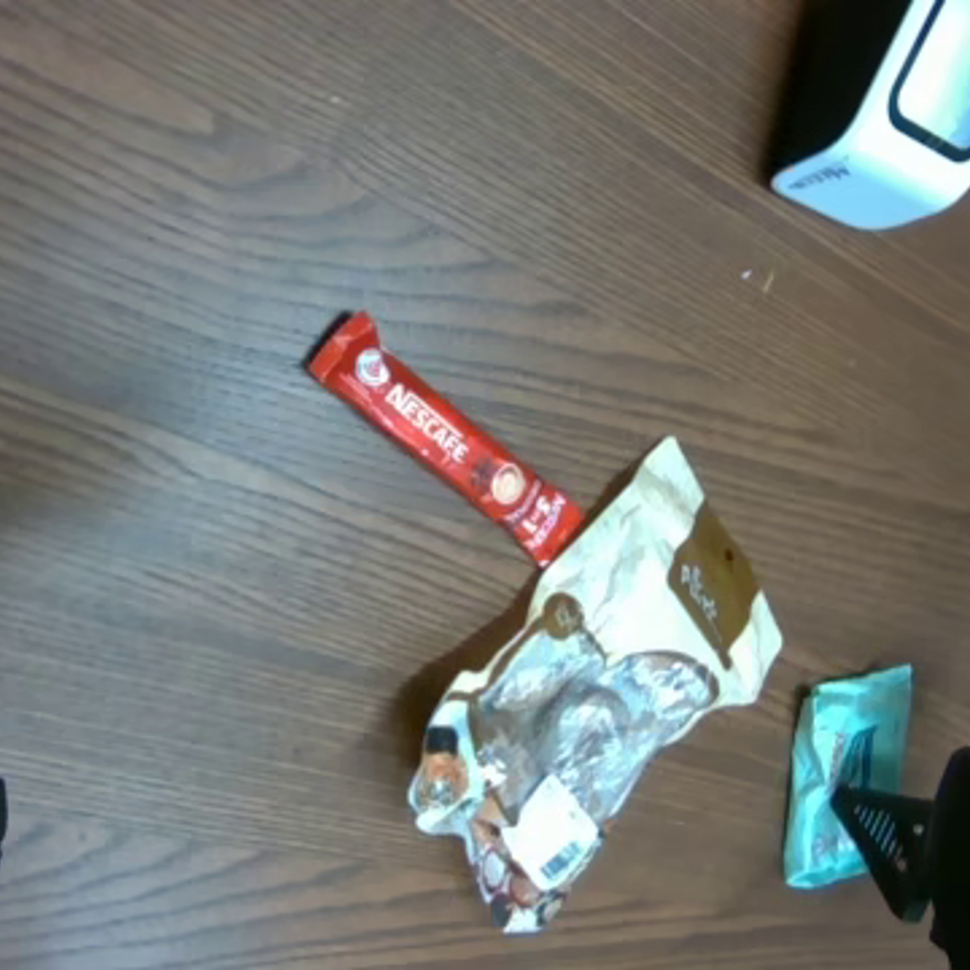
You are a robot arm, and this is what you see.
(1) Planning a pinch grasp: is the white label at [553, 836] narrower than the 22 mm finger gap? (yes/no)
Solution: No.
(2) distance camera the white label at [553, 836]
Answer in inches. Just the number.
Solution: 16.4
